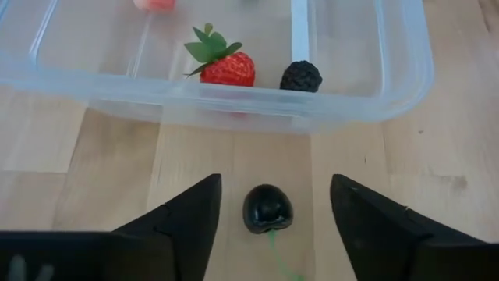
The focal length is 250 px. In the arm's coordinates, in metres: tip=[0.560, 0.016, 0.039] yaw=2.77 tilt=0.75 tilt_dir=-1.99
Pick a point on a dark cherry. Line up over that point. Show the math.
Dark cherry: pixel (267, 208)
Going straight down, the gripper lands at: (270, 196)
Offset right in the picture ≈ -0.002 m
Offset up in the picture ≈ -0.006 m
Picture right, in the arm's axes = (cos(yaw), sin(yaw)) = (cos(2.77), sin(2.77)) = (-0.932, 0.363)
Picture up, in the arm's axes = (-sin(yaw), cos(yaw)) = (-0.363, -0.932)
Move = offset right · picture right + offset up · picture up = -0.002 · (-0.932, 0.363) + (-0.006) · (-0.363, -0.932) = (0.004, 0.005) m
Target = tip + move = (0.560, 0.016) + (0.004, 0.005) = (0.564, 0.021) m
Distance to move = √(0.004² + 0.005²) = 0.006 m
Lined up to begin with (within 0.02 m)? 0.006 < 0.02, so yes
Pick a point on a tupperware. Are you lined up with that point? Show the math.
Tupperware: pixel (405, 70)
Going straight down, the gripper lands at: (270, 196)
Offset right in the picture ≈ 0.048 m
Offset up in the picture ≈ 0.038 m
Picture right, in the arm's axes = (cos(yaw), sin(yaw)) = (cos(2.77), sin(2.77)) = (-0.932, 0.363)
Picture up, in the arm's axes = (-sin(yaw), cos(yaw)) = (-0.363, -0.932)
Move = offset right · picture right + offset up · picture up = 0.048 · (-0.932, 0.363) + 0.038 · (-0.363, -0.932) = (-0.059, -0.018) m
Target = tip + move = (0.560, 0.016) + (-0.059, -0.018) = (0.501, -0.002) m
Distance to move = √((-0.059)² + (-0.018)²) = 0.062 m
Lined up (within 0.02 m)? 0.062 ≥ 0.02, so no
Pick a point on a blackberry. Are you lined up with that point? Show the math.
Blackberry: pixel (301, 76)
Going straight down, the gripper lands at: (270, 196)
Offset right in the picture ≈ 0.018 m
Offset up in the picture ≈ 0.065 m
Picture right, in the arm's axes = (cos(yaw), sin(yaw)) = (cos(2.77), sin(2.77)) = (-0.932, 0.363)
Picture up, in the arm's axes = (-sin(yaw), cos(yaw)) = (-0.363, -0.932)
Move = offset right · picture right + offset up · picture up = 0.018 · (-0.932, 0.363) + 0.065 · (-0.363, -0.932) = (-0.040, -0.054) m
Target = tip + move = (0.560, 0.016) + (-0.040, -0.054) = (0.520, -0.038) m
Distance to move = √((-0.040)² + (-0.054)²) = 0.067 m
Lined up (within 0.02 m)? 0.067 ≥ 0.02, so no
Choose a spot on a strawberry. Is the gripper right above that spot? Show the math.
Strawberry: pixel (226, 64)
Going straight down, the gripper lands at: (270, 196)
Offset right in the picture ≈ -0.023 m
Offset up in the picture ≈ 0.068 m
Picture right, in the arm's axes = (cos(yaw), sin(yaw)) = (cos(2.77), sin(2.77)) = (-0.932, 0.363)
Picture up, in the arm's axes = (-sin(yaw), cos(yaw)) = (-0.363, -0.932)
Move = offset right · picture right + offset up · picture up = -0.023 · (-0.932, 0.363) + 0.068 · (-0.363, -0.932) = (-0.003, -0.072) m
Target = tip + move = (0.560, 0.016) + (-0.003, -0.072) = (0.557, -0.056) m
Distance to move = √((-0.003)² + (-0.072)²) = 0.072 m
Lined up (within 0.02 m)? 0.072 ≥ 0.02, so no
